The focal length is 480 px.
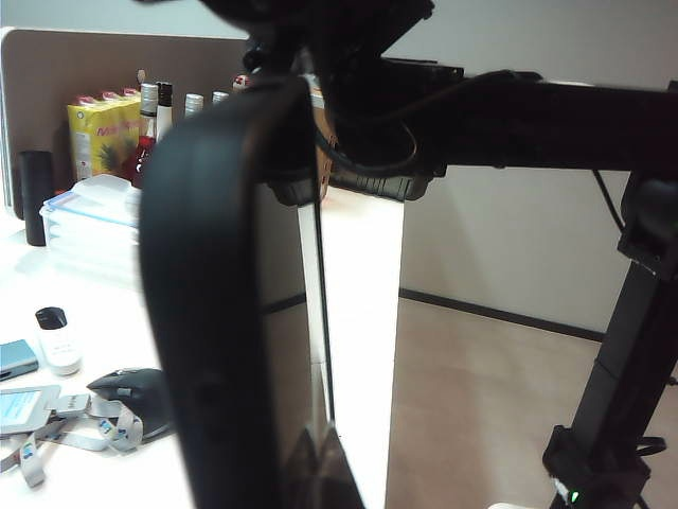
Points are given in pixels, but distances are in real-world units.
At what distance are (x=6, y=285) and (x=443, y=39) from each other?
177.2 cm

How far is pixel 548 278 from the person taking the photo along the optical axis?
2.39m

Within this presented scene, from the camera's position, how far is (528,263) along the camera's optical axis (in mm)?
2373

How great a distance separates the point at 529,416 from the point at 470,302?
0.75m

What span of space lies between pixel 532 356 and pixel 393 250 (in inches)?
56.45

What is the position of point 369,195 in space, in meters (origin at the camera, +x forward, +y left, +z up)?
(1.497, -0.066, 0.187)

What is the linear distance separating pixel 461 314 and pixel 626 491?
83.54 inches

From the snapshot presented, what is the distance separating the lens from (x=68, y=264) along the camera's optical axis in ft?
2.55

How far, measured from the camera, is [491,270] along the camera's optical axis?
95.47 inches

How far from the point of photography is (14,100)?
77.5cm

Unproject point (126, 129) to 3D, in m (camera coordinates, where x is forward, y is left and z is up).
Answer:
(0.962, 0.441, 0.250)

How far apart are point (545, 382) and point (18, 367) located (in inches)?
79.30

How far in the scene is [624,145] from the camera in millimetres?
283

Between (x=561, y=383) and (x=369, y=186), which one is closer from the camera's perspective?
(x=369, y=186)

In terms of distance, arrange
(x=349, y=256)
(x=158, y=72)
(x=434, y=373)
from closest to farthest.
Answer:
(x=349, y=256) < (x=158, y=72) < (x=434, y=373)

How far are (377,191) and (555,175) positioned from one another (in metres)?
1.09

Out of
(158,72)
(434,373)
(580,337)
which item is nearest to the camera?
(158,72)

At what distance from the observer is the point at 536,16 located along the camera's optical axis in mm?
1850

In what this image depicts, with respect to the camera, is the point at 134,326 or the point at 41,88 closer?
the point at 134,326

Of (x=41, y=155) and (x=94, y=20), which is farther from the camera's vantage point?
(x=94, y=20)

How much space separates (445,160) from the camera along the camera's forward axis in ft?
0.86

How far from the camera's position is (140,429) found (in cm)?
51.2

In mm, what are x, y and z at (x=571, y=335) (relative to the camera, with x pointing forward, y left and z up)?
(2514, -1162, -416)
